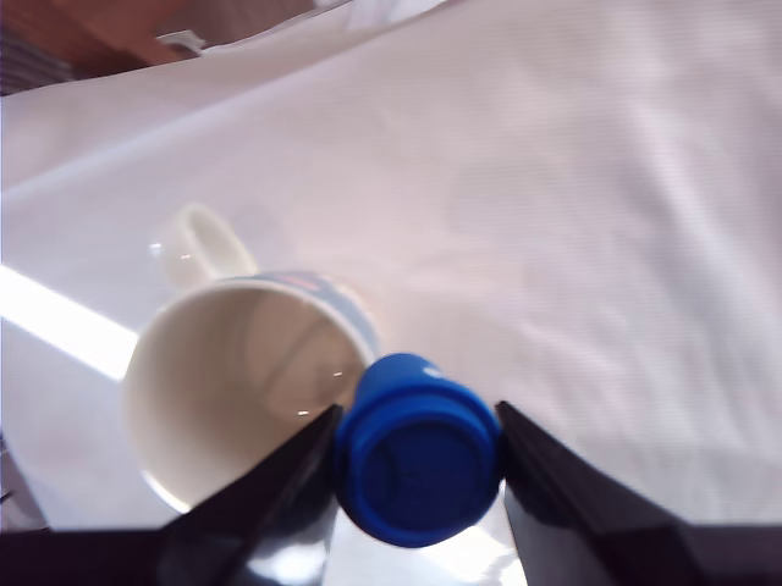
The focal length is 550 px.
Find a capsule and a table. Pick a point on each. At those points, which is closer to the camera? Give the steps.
Capsule: at (417, 463), depth ~ 10.4 cm
Table: at (550, 195), depth ~ 24.0 cm
Comparison: 10.4 < 24.0
Closer: capsule
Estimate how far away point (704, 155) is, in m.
0.236
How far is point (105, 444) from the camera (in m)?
0.263
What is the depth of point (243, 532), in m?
0.078
